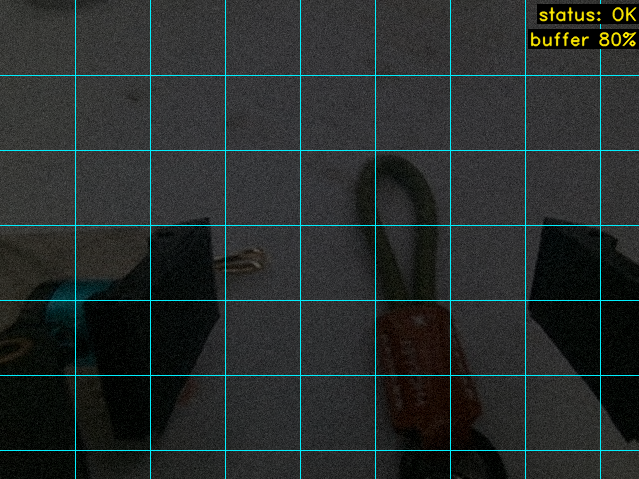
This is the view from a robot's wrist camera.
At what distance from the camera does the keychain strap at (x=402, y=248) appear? approximately 15.4 centimetres
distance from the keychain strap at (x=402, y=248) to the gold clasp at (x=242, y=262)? approximately 5.6 centimetres
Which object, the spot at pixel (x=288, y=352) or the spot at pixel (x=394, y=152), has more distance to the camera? the spot at pixel (x=394, y=152)
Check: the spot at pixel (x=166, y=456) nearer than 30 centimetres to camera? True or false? true
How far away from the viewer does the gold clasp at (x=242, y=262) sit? approximately 15.0 centimetres
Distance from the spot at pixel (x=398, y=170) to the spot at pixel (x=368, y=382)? approximately 8.4 centimetres
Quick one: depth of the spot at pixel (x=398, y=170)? approximately 17.2 centimetres
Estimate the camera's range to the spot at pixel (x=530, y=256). approximately 15.0 centimetres
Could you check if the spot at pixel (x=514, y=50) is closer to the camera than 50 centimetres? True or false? true
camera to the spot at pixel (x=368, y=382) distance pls approximately 12.8 centimetres
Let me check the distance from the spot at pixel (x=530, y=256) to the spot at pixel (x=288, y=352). approximately 9.0 centimetres
